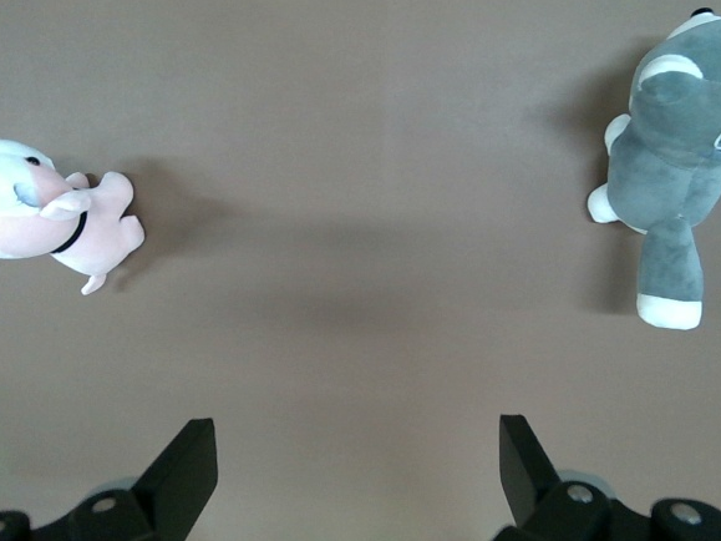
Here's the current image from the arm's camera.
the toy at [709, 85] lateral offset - Right: 243 millimetres
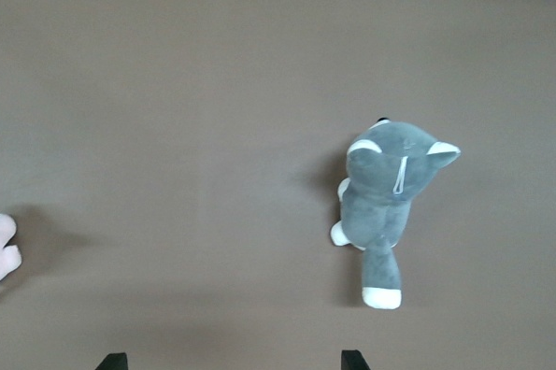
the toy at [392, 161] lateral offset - Right: 182 millimetres
